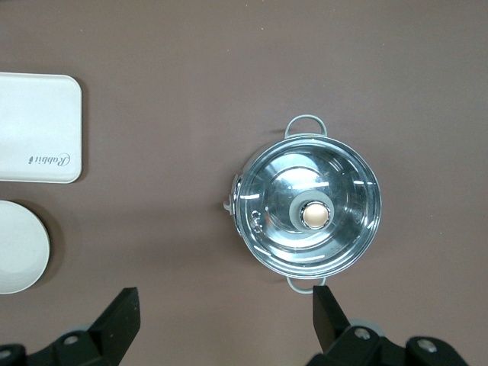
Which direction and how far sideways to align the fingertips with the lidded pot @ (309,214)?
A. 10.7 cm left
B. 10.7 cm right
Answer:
B
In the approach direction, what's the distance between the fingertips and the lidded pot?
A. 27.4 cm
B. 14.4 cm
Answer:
A
